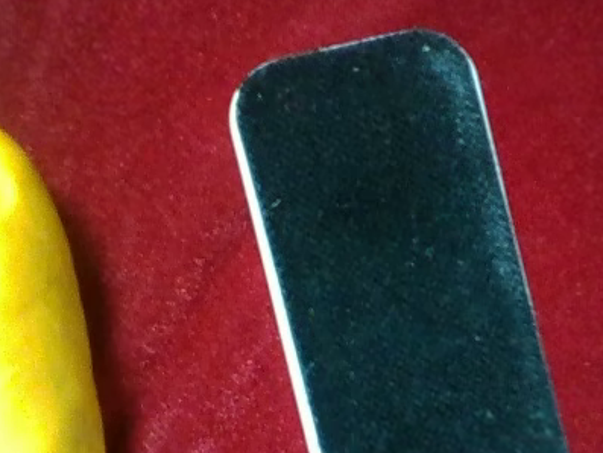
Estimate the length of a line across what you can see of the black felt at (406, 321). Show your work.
Actual size ≈ 5.3 cm
Edges: (295, 348), (527, 292)
Apparent size = √((527 - 295)² + (348 - 292)²) = 239 px
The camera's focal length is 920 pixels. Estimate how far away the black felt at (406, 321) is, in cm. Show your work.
Depth = focal length · actual size / apparent size = 920 · 5.3 / 239 = 20.4 cm
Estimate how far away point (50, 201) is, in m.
0.207
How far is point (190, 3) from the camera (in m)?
0.229
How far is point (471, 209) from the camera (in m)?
0.205
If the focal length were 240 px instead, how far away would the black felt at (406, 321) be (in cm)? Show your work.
Depth = focal length · actual size / apparent size = 240 · 5.3 / 239 = 5.3 cm
